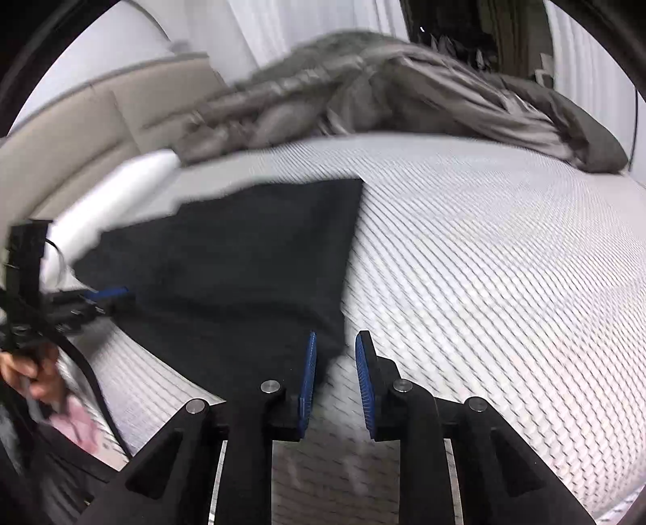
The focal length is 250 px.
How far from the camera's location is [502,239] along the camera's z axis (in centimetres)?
23.6

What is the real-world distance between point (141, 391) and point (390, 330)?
0.24 meters

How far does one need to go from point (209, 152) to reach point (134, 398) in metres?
0.76

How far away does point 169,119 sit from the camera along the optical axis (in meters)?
1.02

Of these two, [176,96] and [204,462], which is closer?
[204,462]

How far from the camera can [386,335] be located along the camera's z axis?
7.24 inches

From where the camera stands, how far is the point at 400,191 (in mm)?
346

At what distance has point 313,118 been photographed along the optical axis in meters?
0.59

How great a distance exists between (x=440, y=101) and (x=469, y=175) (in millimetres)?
307

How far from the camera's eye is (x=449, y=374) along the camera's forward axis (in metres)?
0.15

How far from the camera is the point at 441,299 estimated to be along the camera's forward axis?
7.84 inches

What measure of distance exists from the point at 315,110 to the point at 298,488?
0.74 meters

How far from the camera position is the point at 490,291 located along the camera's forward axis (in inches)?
7.59

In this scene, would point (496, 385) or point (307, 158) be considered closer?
point (496, 385)

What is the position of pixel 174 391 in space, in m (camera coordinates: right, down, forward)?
(-0.132, 0.097, 0.166)

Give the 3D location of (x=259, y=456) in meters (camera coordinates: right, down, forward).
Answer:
(-0.018, 0.046, 0.050)

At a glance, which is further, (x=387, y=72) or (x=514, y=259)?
(x=387, y=72)
